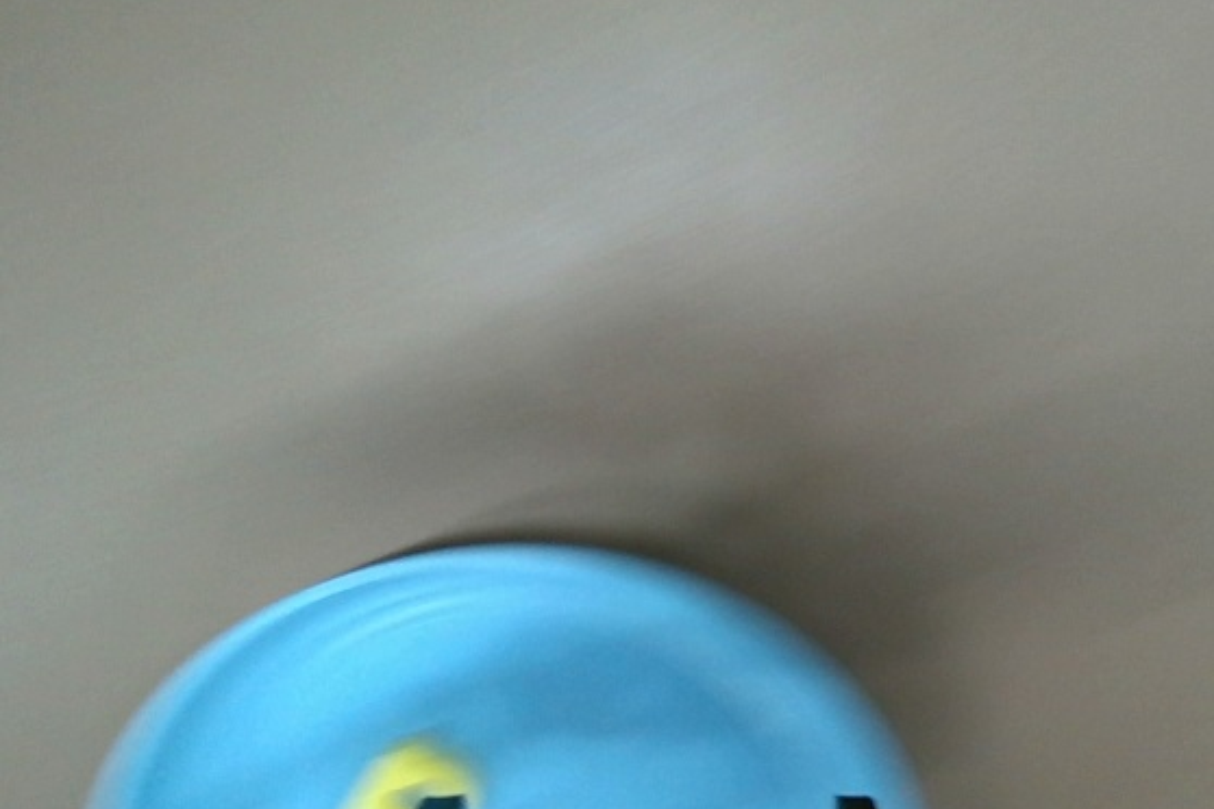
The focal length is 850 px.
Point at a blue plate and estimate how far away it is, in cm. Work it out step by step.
Pixel: (660, 740)
Opposite edges: (98, 783), (912, 783)
Size in the image = 912 − 98 = 814 px
True size ≈ 21.3 cm
Distance = focal length × true size ÷ size in the image = 850 × 21.3 ÷ 814 = 22.2 cm
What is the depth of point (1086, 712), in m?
0.224
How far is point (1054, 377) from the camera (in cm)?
20.2
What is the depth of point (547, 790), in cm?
21.5
